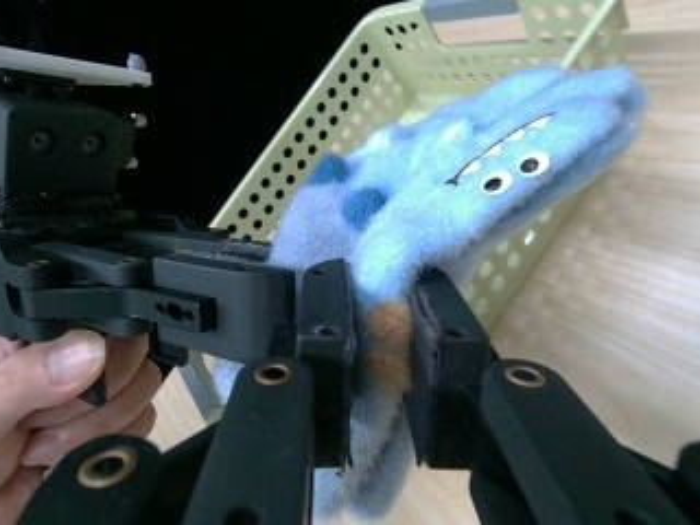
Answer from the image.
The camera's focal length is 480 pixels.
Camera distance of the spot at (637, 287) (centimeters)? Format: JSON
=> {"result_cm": 23.3}
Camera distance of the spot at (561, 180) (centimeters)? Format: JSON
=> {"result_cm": 8.0}
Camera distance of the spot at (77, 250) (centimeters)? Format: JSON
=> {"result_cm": 13.7}
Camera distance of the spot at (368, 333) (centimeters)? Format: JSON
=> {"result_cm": 8.9}
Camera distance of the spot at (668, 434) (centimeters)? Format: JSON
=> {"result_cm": 19.7}
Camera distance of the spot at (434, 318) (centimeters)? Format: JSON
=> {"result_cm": 7.7}
